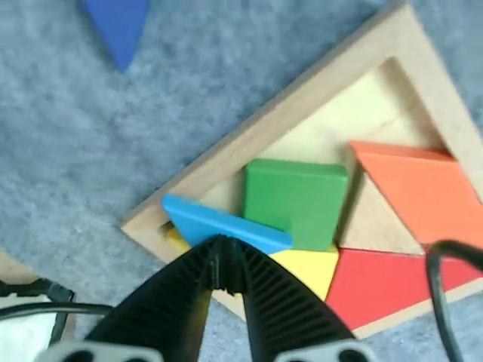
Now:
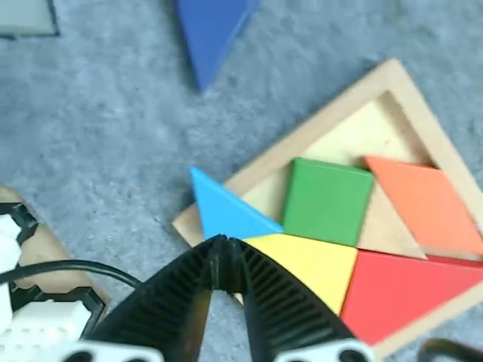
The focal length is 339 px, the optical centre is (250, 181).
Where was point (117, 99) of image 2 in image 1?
[12, 84]
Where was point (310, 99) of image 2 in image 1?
[281, 69]
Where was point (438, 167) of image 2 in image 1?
[452, 156]
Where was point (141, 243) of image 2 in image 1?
[93, 243]
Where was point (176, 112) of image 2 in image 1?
[97, 96]
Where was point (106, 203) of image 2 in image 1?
[39, 205]
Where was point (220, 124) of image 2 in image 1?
[160, 111]
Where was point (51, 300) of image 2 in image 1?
[14, 294]
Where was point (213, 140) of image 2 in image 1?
[155, 129]
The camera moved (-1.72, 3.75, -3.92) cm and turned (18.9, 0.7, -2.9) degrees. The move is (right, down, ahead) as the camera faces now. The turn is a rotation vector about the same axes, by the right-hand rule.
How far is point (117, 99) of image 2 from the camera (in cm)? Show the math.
Same point in image 1: (12, 84)
Lens distortion: small
With the camera's turn undone = (12, 84) rotated by (-18.9, -0.7, 2.9) degrees = (18, 187)
Disparity in x = 18 - 117 = -99 px
Pixels from centre = 18 - 250 = -232 px
Depth = (focal length * move right - pixels from centre * move ahead) / disparity = (339 * (-1.72) - (-232) * (-3.92)) / (-99) = (-583.08 - 909.44) / (-99) = -1492.52 / (-99) = 15.1 cm
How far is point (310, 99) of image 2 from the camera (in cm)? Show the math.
Same point in image 1: (281, 69)
Lens distortion: small
With the camera's turn undone = (281, 69) rotated by (-18.9, -0.7, 2.9) degrees = (278, 186)
Disparity in y = 186 - 99 = 87 px
Pixels from centre = 186 - 181 = 5 px
Depth = (focal length * move down - pixels from centre * move ahead) / disparity = (339 * 3.75 - 5 * (-3.92)) / 87 = (1271.25 - (-19.6)) / 87 = 1290.85 / 87 = 14.8 cm
